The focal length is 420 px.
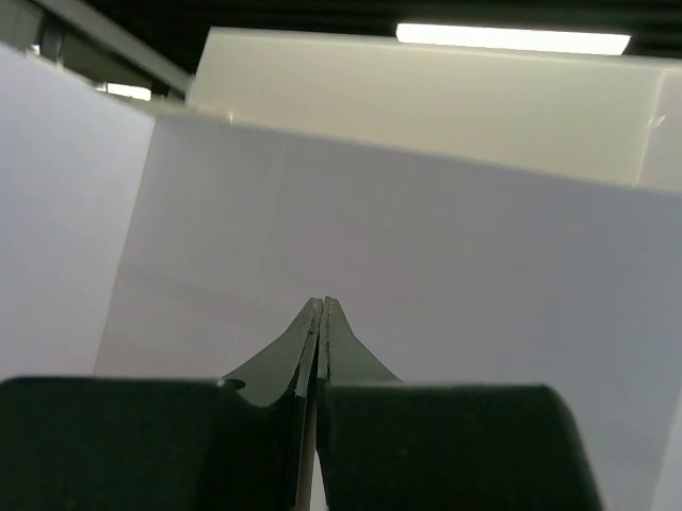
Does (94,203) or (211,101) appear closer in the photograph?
(94,203)

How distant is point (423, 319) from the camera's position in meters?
0.80

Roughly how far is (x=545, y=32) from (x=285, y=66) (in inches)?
79.61

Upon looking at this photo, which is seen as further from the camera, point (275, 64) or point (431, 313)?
point (275, 64)

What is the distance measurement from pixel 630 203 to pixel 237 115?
0.90 m

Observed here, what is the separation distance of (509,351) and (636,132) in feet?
1.60

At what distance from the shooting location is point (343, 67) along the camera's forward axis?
1.00 m

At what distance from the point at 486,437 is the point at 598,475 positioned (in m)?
0.85

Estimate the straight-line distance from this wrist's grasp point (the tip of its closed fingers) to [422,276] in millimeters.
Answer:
676

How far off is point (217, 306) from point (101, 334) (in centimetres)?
36.2

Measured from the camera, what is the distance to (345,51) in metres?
1.00

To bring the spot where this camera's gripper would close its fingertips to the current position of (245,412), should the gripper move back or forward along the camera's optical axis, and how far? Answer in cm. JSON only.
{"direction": "back", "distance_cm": 10.7}

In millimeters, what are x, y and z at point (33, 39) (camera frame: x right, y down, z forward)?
(-2538, -1832, 3407)

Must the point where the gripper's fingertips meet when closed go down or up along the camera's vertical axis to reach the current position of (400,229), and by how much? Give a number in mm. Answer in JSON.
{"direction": "up", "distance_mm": 81}

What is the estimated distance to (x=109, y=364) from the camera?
3.487 ft

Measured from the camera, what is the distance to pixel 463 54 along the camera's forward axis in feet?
2.98

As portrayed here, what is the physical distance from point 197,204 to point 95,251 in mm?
273

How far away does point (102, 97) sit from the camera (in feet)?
3.02

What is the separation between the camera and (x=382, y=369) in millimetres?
84

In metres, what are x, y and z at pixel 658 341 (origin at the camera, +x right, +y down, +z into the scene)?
(0.511, 0.128, 0.666)

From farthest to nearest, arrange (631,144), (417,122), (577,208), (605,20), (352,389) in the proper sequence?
1. (605,20)
2. (417,122)
3. (631,144)
4. (577,208)
5. (352,389)

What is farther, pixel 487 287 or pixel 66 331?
pixel 66 331

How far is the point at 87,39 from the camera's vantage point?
11.815 feet

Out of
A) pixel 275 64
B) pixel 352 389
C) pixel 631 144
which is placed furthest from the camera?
pixel 275 64

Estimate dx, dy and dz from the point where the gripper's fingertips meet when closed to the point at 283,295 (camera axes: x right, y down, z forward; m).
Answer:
(-0.118, 0.056, 0.756)

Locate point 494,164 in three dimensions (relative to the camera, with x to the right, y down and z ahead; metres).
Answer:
(0.284, -0.180, 0.769)

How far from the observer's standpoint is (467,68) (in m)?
0.90
